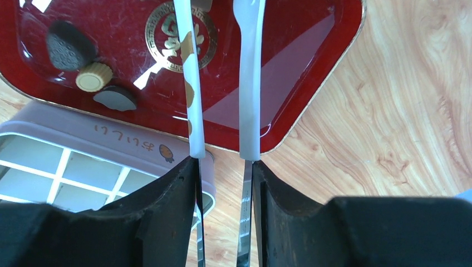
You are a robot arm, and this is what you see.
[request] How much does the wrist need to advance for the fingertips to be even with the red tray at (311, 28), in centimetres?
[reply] about 10.7 centimetres
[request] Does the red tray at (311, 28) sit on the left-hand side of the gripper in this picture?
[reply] no
